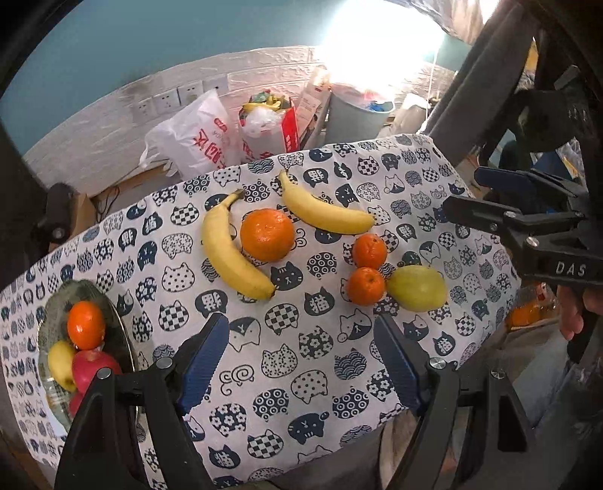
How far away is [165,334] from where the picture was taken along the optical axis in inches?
8.73

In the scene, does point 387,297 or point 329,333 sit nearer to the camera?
point 329,333

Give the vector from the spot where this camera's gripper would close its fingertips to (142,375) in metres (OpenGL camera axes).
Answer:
(-0.059, -0.011, 0.067)

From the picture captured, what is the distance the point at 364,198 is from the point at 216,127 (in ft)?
1.785

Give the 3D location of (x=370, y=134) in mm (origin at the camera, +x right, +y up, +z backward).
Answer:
(262, 444, -746)

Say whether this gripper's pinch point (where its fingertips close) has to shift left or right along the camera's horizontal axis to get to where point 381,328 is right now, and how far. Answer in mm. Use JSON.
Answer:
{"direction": "right", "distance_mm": 41}

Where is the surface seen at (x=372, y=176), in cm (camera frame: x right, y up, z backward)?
(12.3, 13.4, -36.5)

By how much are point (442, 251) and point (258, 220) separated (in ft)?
0.973

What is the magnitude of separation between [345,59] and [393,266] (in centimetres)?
82.3

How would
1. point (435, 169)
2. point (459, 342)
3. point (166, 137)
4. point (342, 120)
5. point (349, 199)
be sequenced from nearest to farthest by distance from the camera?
1. point (459, 342)
2. point (349, 199)
3. point (435, 169)
4. point (166, 137)
5. point (342, 120)

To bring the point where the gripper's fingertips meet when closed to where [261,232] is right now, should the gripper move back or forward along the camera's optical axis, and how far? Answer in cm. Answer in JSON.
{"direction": "forward", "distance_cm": 12.4}

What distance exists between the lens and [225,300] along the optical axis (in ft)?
0.847

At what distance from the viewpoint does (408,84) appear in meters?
0.812

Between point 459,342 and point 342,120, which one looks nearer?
point 459,342

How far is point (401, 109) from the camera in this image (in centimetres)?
82.8

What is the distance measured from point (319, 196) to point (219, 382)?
0.287 meters

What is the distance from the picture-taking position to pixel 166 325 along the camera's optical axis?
0.225 metres

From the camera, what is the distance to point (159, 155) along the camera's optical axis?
583 millimetres

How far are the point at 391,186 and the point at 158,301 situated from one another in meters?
0.399

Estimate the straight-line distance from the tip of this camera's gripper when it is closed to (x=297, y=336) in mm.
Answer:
143

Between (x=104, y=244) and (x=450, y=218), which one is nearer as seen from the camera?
(x=450, y=218)

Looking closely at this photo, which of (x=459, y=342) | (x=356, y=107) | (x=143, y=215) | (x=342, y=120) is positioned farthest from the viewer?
(x=342, y=120)

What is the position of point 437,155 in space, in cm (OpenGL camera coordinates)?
(29.3, 21.1, -39.5)

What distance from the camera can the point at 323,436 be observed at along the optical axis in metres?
0.194

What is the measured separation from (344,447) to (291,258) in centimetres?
25.3

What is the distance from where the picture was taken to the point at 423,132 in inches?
20.00

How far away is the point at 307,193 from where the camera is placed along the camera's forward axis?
0.311 metres
